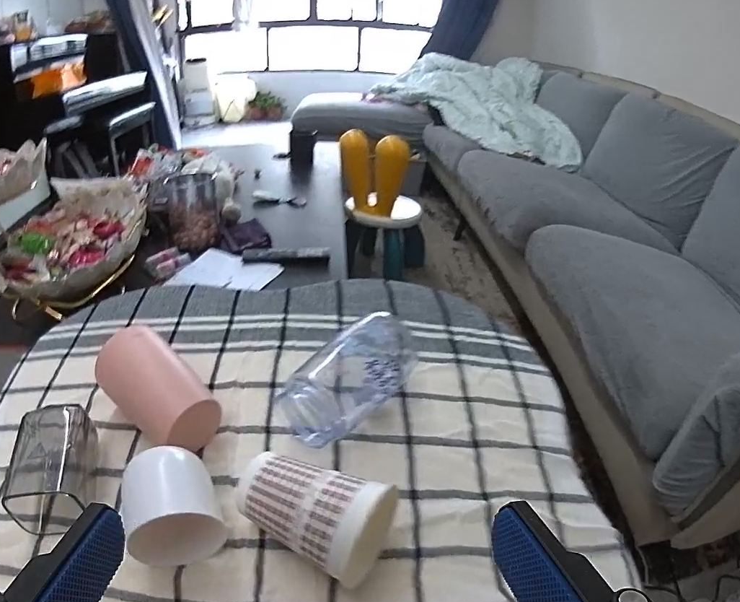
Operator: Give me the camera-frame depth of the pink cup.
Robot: About 1.0ft.
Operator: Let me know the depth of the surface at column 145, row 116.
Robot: About 8.5ft.
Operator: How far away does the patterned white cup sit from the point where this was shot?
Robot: About 0.8ft.
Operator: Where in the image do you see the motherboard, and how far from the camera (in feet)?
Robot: This photo doesn't show any motherboard.
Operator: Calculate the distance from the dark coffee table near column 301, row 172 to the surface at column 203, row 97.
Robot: About 12.0ft.
